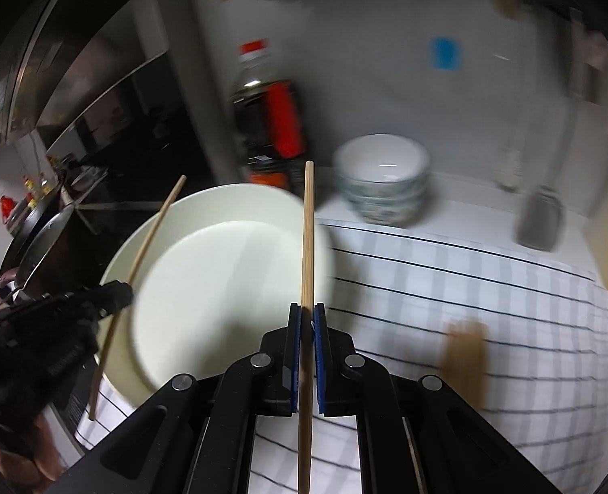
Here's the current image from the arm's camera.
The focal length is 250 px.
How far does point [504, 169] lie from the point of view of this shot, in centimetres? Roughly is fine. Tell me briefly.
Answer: The depth of point [504, 169] is 27 centimetres.
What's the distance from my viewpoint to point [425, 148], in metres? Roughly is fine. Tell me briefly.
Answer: The range from the camera to point [425, 148] is 0.32 metres.
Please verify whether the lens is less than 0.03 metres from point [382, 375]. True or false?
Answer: false
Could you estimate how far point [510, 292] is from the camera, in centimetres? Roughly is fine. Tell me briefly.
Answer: The range from the camera to point [510, 292] is 22 centimetres.
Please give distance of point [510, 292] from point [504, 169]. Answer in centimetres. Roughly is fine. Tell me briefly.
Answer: Going straight from point [510, 292] to point [504, 169] covers 19 centimetres.
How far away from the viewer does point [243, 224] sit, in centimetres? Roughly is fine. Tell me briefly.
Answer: Point [243, 224] lies at roughly 34 centimetres from the camera.
